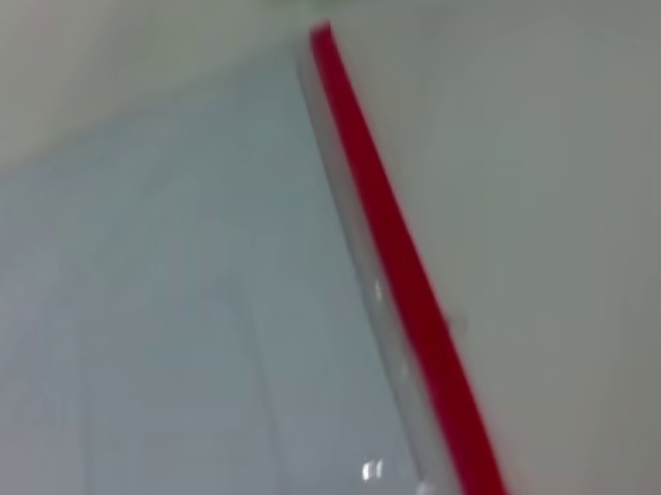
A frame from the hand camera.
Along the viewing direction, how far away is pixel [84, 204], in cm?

Roughly 38.1 cm from the viewpoint.

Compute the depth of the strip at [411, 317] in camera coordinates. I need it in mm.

I'd say 298 mm.

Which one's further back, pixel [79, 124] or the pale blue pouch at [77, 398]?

Pixel [79, 124] is further.

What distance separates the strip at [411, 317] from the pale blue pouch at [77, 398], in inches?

About 4.2 in apart.

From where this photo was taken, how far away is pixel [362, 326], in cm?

About 30.2 cm from the camera.

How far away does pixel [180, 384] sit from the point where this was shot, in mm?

311 mm.

